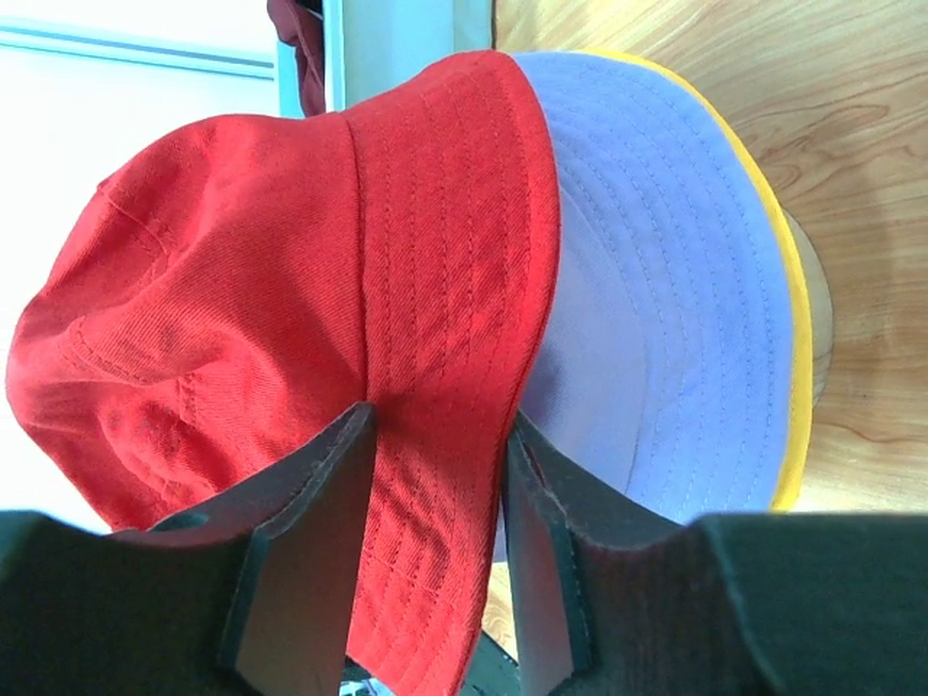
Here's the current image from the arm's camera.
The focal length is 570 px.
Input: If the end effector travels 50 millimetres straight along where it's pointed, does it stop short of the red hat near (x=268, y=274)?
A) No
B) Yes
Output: A
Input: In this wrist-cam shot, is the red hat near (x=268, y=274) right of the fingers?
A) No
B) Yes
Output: A
